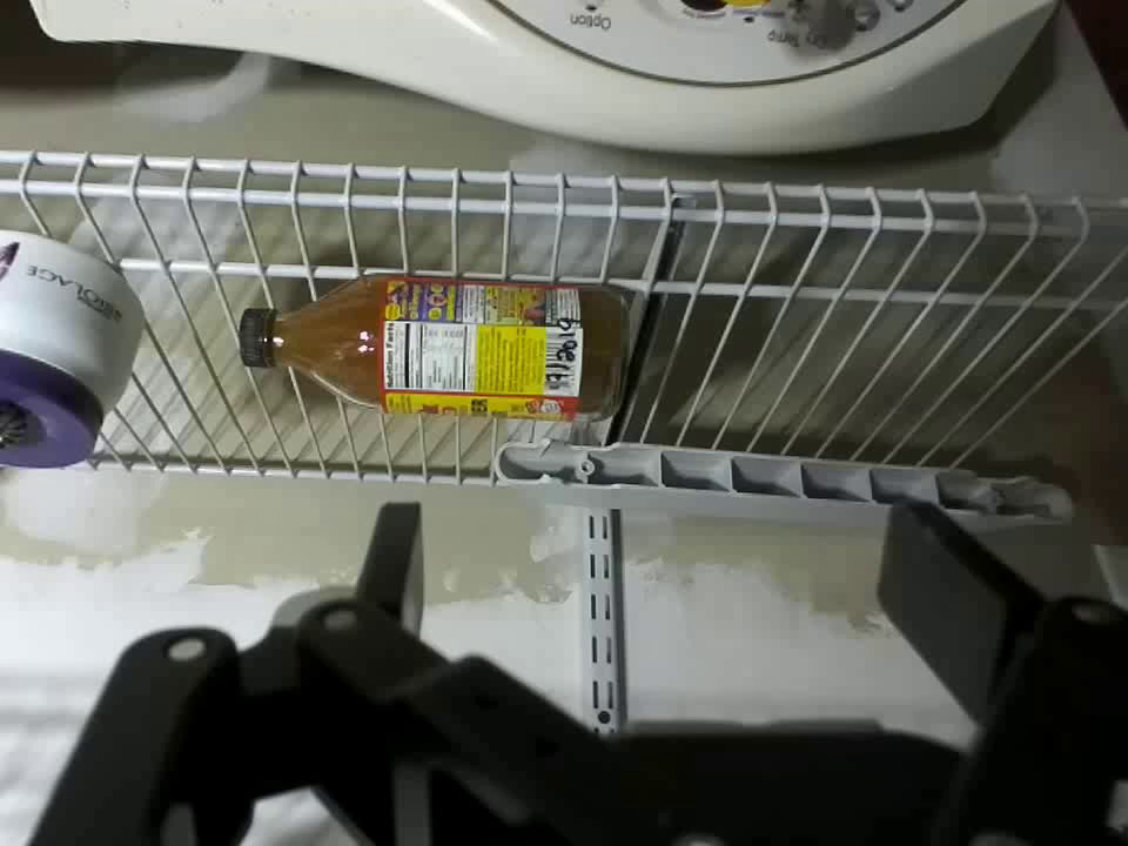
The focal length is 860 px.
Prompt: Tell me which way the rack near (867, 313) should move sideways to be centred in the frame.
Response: left

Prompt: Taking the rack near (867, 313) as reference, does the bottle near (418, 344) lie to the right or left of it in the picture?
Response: left

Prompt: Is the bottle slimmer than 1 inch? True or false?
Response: false

